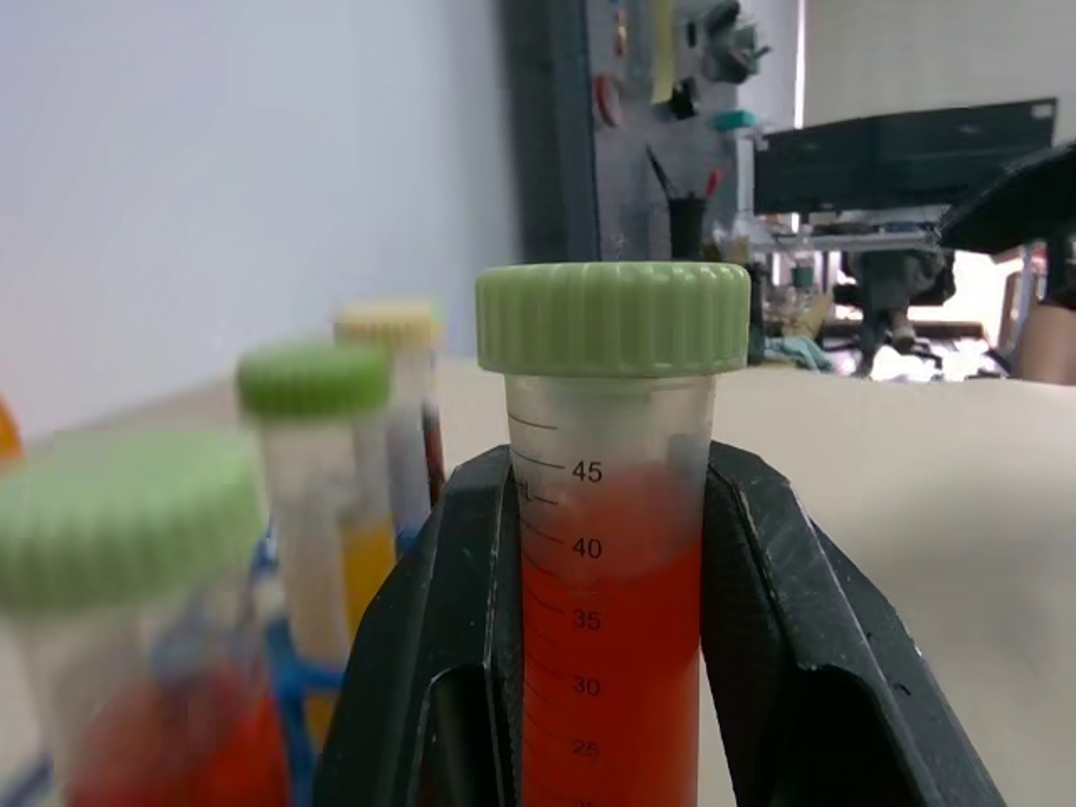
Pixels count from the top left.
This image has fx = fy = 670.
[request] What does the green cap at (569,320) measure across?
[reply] 0.012 m.
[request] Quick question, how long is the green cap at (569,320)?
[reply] 0.032 m.
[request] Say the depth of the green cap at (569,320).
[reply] 0.071 m.
